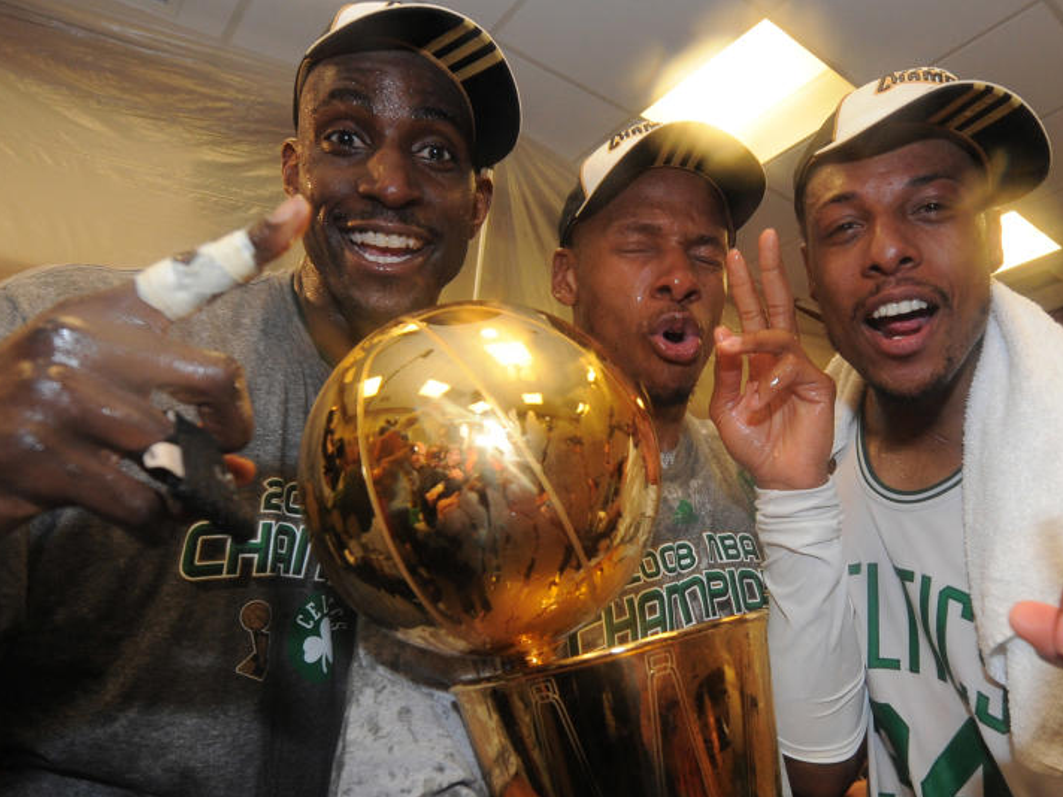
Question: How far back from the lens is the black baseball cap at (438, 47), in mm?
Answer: Approx. 812 millimetres.

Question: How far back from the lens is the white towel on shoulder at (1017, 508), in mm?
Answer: Approx. 757 millimetres.

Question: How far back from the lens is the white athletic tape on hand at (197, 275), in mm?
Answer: Approx. 417 millimetres.

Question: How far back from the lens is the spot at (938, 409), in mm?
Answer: Approx. 948 millimetres.

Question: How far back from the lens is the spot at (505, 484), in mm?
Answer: Approx. 452 millimetres.

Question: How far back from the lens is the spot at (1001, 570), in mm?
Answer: Approx. 745 millimetres.

